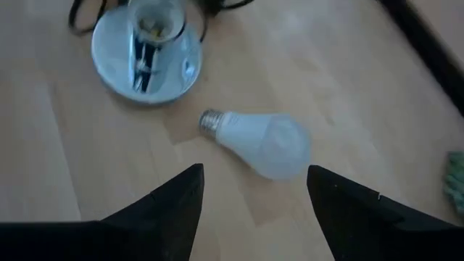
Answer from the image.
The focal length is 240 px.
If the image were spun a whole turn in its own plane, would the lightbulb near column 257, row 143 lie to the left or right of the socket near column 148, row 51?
Right.
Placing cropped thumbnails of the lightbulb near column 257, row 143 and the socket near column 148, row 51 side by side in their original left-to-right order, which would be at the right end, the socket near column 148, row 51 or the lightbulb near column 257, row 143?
The lightbulb.
